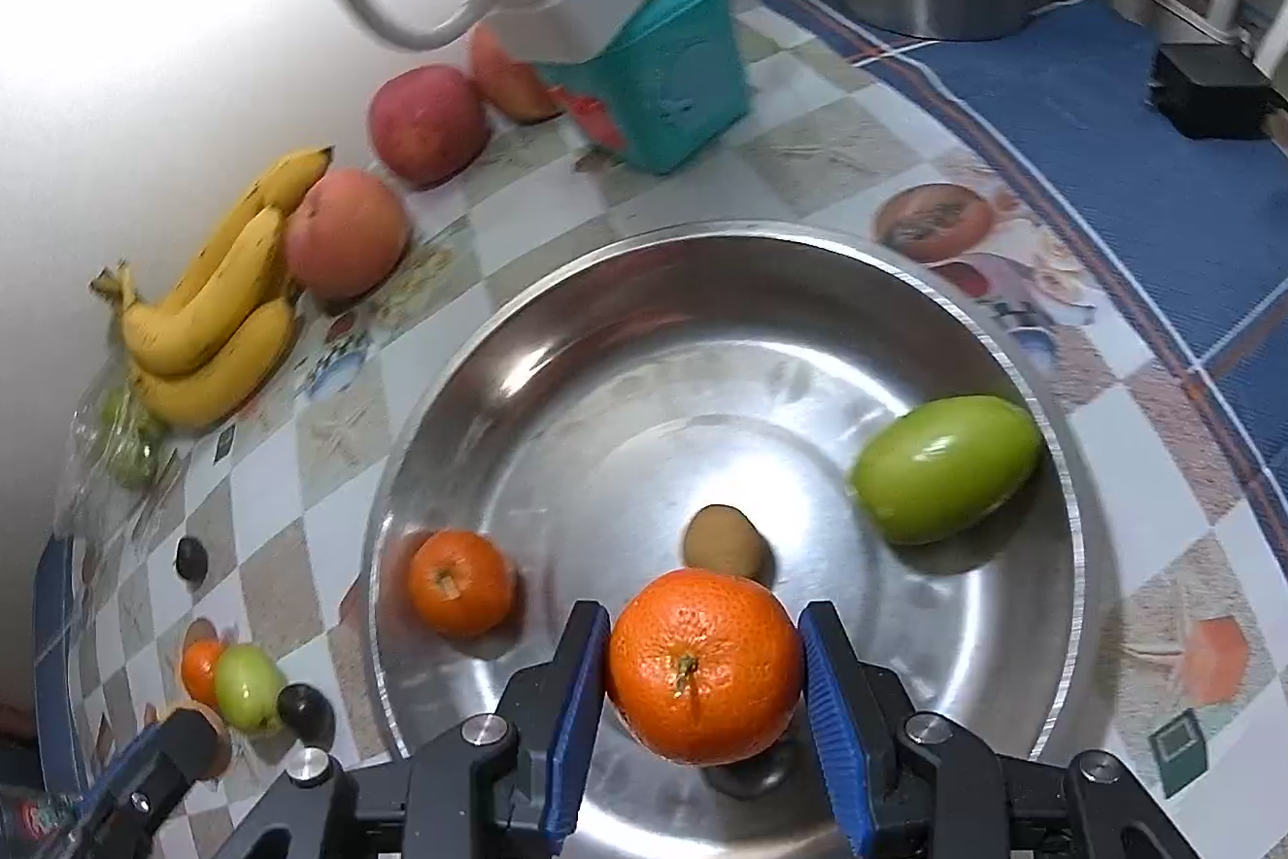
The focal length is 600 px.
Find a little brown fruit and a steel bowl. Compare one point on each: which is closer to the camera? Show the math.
Little brown fruit: pixel (723, 541), depth ≈ 16.6 cm
Steel bowl: pixel (797, 299), depth ≈ 19.3 cm
Compare the depths: 16.6 < 19.3
Answer: little brown fruit
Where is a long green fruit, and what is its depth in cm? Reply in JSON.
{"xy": [946, 467], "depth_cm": 14.3}
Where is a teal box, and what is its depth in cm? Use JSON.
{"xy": [672, 77], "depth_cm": 20.6}
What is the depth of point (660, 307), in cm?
20.8
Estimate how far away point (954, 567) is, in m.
0.17
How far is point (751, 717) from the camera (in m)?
0.10
